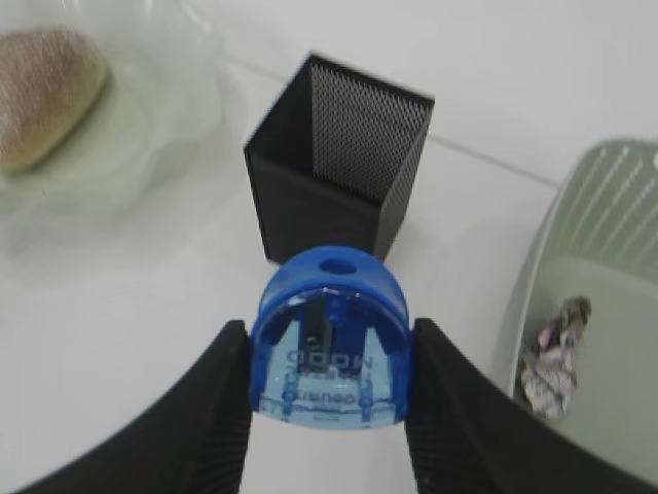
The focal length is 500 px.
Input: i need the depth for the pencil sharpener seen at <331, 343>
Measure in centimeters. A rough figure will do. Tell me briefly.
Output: The estimated depth of the pencil sharpener seen at <331, 343> from the camera is 11 cm.
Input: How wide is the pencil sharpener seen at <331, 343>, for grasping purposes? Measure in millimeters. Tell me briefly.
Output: In reality, the pencil sharpener seen at <331, 343> is 34 mm wide.
